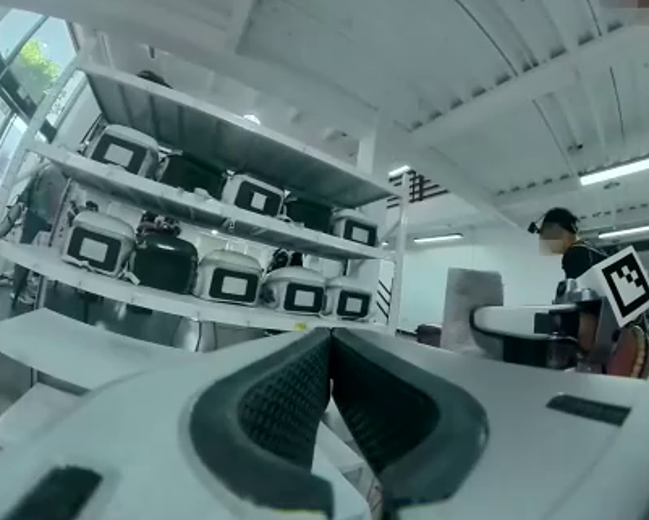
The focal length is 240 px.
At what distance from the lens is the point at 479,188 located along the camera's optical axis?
3.16 meters

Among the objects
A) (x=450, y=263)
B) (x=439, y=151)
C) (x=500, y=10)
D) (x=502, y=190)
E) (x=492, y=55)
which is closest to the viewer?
(x=500, y=10)

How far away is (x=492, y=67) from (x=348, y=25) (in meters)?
1.18

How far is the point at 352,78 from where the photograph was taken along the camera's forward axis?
1.75 meters

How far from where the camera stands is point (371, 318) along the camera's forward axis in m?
1.56

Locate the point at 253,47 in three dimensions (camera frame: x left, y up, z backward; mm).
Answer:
(616, 1719, -1491)

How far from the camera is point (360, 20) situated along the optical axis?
1.16 metres

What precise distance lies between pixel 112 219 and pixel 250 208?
660 millimetres

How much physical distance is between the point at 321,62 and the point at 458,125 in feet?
4.62

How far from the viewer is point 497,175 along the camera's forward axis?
2.80m

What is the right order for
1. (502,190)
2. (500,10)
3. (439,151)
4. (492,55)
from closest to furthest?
(500,10), (492,55), (439,151), (502,190)

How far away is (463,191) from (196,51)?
349.1 cm

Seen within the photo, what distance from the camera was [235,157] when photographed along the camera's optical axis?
1381mm

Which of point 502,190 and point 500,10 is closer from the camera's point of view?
point 500,10

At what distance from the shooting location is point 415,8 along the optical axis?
99.0 cm

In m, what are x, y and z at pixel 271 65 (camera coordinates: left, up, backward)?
(0.467, 1.600, -1.601)

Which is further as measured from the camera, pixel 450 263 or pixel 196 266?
pixel 450 263

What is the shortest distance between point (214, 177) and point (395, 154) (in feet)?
6.37

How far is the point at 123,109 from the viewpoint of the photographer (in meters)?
0.96

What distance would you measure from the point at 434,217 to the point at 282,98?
3827mm

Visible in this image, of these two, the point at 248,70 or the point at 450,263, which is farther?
the point at 450,263

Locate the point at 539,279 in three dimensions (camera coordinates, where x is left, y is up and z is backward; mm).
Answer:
(-3855, -531, -3605)

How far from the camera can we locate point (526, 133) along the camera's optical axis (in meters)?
1.85
